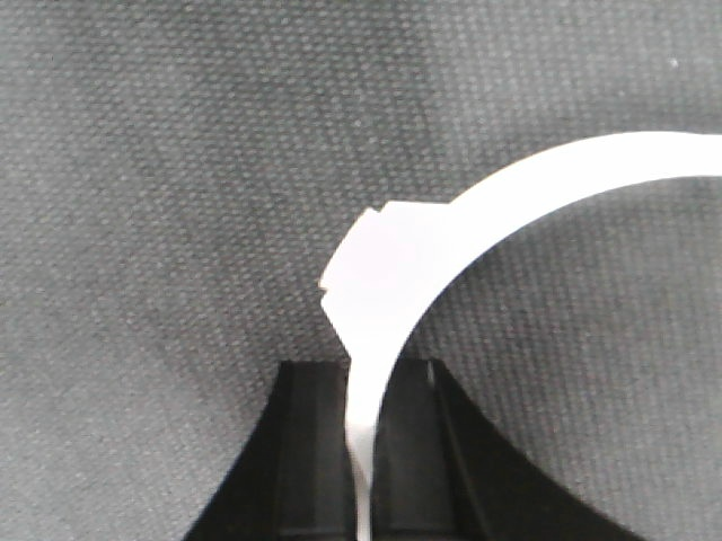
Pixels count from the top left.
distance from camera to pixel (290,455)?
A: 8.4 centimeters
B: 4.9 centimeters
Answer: A
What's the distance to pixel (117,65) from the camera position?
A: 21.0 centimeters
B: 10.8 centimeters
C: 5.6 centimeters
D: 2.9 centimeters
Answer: B
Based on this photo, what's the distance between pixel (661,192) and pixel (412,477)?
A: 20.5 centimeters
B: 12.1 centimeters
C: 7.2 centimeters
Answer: C
